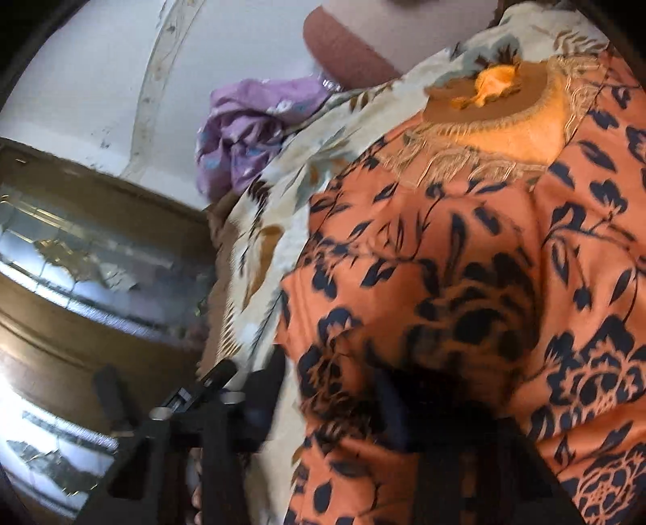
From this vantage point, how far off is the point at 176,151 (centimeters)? Looks like 77.6 centimeters.
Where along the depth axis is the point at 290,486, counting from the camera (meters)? Estimated at 0.171 meters.
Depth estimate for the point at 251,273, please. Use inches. Maybe 15.8 inches.
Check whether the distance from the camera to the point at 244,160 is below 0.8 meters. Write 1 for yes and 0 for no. 1
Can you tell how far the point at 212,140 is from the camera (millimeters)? Approximately 426 millimeters.
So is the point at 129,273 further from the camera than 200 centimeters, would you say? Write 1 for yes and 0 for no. 0
